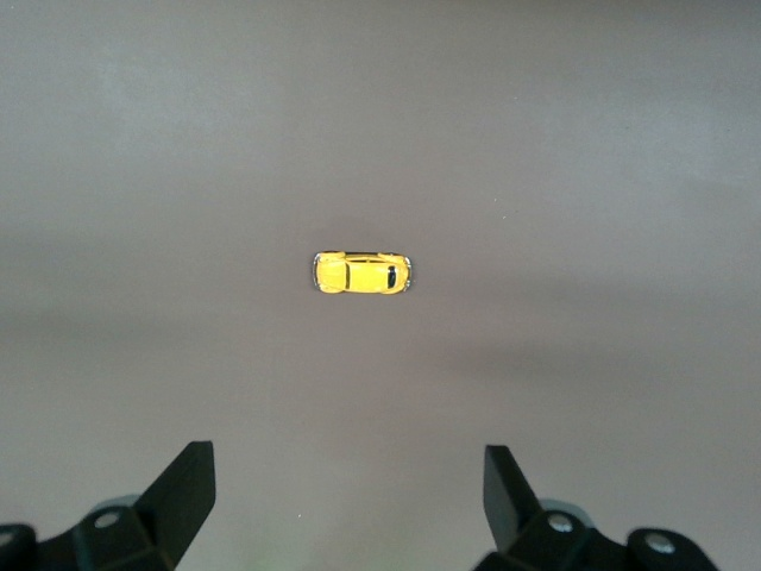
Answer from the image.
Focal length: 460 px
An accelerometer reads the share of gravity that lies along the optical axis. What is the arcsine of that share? Approximately 77 degrees.
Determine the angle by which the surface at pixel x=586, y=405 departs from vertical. Approximately 90 degrees.
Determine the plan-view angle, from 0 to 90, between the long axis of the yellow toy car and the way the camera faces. Approximately 90 degrees.
